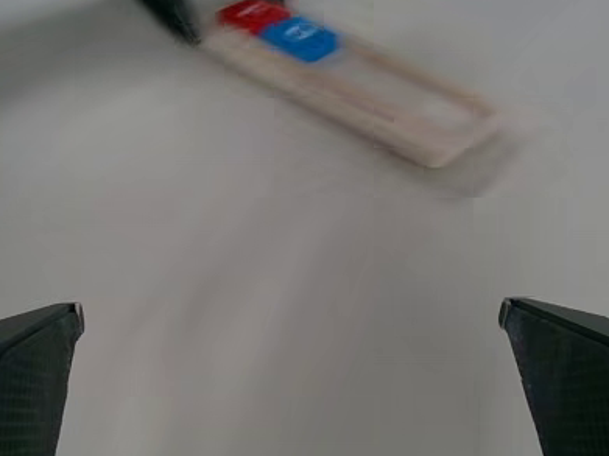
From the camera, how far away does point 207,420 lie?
0.623 feet

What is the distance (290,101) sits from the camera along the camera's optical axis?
32.4 cm

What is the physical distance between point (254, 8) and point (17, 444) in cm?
34.1

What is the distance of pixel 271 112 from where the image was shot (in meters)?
0.32

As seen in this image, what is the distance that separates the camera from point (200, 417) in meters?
0.19

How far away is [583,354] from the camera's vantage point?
81 millimetres

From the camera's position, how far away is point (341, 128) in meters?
0.31

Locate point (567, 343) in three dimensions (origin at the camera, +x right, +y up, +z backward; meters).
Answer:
(0.036, -0.016, -0.085)

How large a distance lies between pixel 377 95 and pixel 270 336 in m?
0.16

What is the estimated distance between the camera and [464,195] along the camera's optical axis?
0.28 meters

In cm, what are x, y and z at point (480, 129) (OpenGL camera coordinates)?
(8.6, 4.8, -31.2)

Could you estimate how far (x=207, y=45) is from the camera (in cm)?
35.3

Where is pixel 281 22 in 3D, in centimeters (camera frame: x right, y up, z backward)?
(-1.4, 11.8, -36.4)

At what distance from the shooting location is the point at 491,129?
31.2cm

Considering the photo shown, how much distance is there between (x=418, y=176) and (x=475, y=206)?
30 mm
